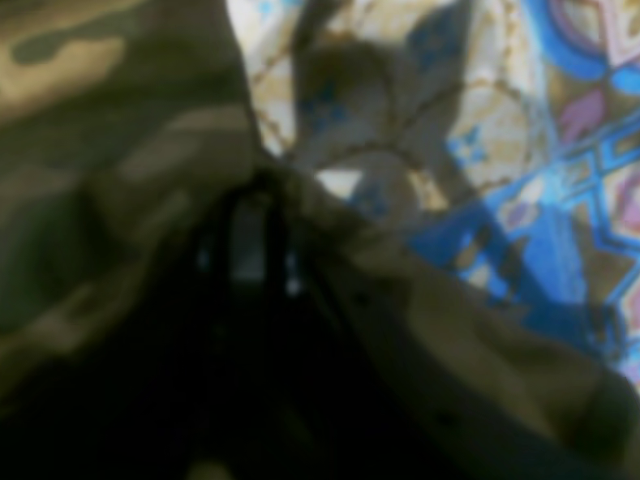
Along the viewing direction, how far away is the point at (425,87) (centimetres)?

9.8 cm

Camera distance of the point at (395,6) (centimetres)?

8.9 cm

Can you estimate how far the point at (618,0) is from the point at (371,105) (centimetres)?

5.2 cm

